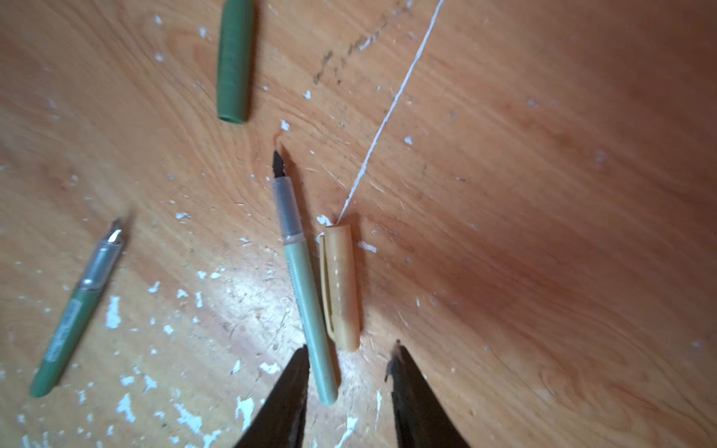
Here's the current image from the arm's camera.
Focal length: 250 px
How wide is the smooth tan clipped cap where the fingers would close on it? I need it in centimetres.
roughly 1.8 centimetres

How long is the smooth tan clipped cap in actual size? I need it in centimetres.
6.1 centimetres end to end.

